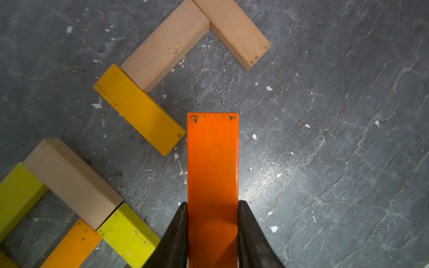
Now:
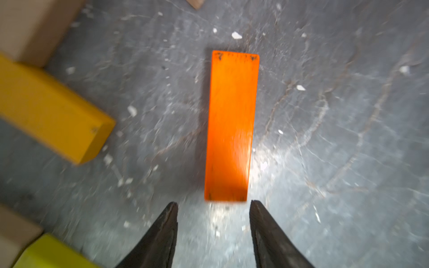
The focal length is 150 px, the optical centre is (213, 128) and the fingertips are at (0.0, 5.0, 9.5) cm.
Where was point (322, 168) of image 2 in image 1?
[319, 183]
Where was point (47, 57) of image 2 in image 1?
[153, 88]
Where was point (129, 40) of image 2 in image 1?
[203, 83]
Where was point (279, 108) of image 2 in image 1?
[292, 137]
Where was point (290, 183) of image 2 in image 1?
[296, 190]
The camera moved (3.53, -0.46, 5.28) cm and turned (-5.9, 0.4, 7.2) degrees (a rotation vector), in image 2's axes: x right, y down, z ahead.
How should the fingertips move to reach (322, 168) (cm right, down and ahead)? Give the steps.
Same point in image 1: (319, 183)
Lens distortion: small, but non-square pixels can throw off triangulation
Depth ≈ 11.2 cm
Right of the camera ≈ 8.1 cm
Down from the camera ≈ 2.8 cm
Offset = (right, down, depth) - fingertips = (8.1, 2.8, 11.2) - (0.0, 5.0, 9.5) = (8.1, -2.2, 1.7) cm
Between the fingers? no
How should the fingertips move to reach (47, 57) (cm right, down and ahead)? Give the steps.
Same point in image 1: (153, 88)
Lens distortion: small
Corrected for the turn = (153, 88) rotated by (5.9, -0.4, -7.2) degrees = (144, 79)
Shift in x = 144 - 47 = 97 px
Pixels from centre = 144 - 213 = -69 px
Depth = (focal length * move right - pixels from centre * move ahead) / shift = (150 * 3.53 - (-69) * 5.28) / 97 = (529.5 - (-364.32)) / 97 = 893.82 / 97 = 9.2 cm
Right of the camera ≈ -10.3 cm
Down from the camera ≈ -4.1 cm
Offset = (right, down, depth) - fingertips = (-10.3, -4.1, 9.2) - (0.0, 5.0, 9.5) = (-10.3, -9.1, -0.3) cm
Between the fingers? no
